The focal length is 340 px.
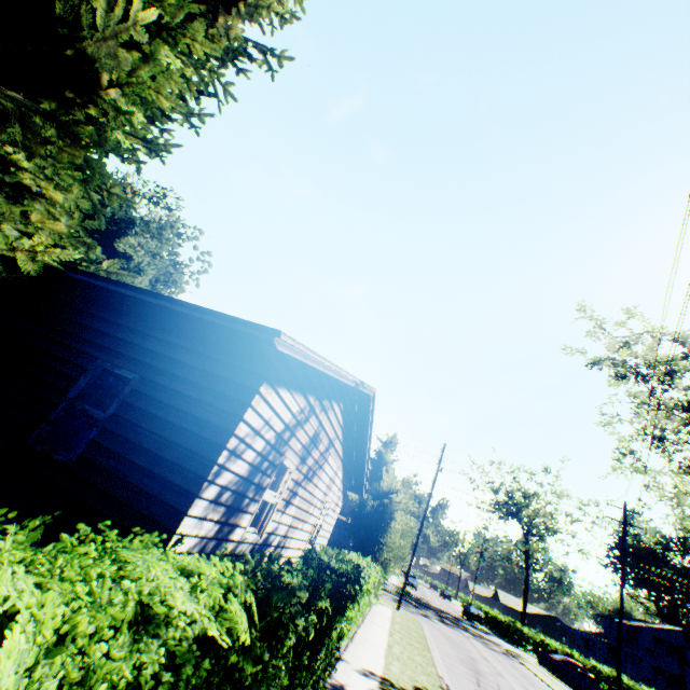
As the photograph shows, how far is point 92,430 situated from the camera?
548 inches

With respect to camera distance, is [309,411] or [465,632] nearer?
[309,411]

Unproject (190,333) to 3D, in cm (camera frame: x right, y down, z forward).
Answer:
(-264, -19, 589)

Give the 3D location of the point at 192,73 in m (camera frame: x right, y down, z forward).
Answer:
(-3.93, -6.98, 8.88)

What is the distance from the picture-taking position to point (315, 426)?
8203 millimetres

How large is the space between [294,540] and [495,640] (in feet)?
133

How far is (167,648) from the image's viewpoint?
7.58ft

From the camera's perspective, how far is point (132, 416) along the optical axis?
540 cm

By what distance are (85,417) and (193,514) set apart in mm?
12034

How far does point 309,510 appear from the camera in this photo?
32.0 feet

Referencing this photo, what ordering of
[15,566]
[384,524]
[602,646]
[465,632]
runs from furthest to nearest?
[602,646] > [465,632] > [384,524] > [15,566]

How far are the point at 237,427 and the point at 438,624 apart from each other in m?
30.8

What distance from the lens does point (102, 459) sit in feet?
16.7

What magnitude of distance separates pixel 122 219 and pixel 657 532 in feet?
355

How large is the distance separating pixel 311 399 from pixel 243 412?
241cm

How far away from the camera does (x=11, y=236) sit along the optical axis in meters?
5.04

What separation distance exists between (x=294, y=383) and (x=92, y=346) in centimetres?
373

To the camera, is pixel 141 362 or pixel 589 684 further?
pixel 589 684

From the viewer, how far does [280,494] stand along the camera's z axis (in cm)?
739

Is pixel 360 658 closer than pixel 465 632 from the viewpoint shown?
Yes

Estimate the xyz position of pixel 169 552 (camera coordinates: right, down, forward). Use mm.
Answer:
(-1770, 2097, 3486)

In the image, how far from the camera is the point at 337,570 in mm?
7988

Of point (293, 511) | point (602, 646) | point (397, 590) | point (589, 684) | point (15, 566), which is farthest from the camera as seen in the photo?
point (602, 646)
